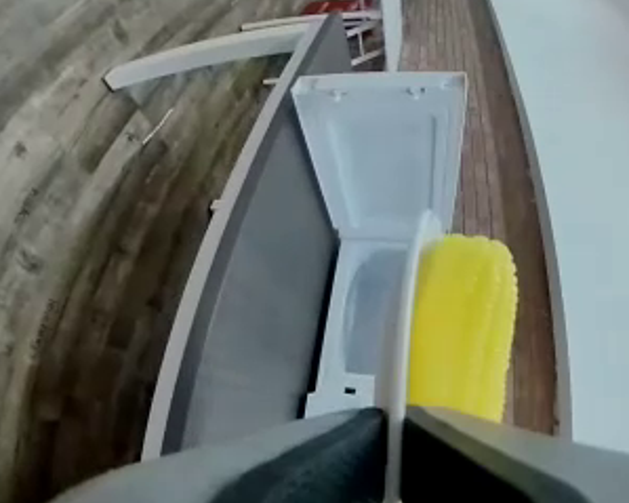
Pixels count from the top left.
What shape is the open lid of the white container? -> The open lid is roughly rectangular.
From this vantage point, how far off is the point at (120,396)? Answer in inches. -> Roughly 39.2 inches
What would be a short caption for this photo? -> Gripper holding toy corn by an open white box
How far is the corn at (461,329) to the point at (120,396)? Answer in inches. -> Roughly 48.2 inches
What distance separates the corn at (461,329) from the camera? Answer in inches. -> Roughly 5.0 inches
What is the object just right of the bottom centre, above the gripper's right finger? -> It is a yellow ear of corn, probably a toy.
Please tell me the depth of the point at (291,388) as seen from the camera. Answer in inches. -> Roughly 20.4 inches
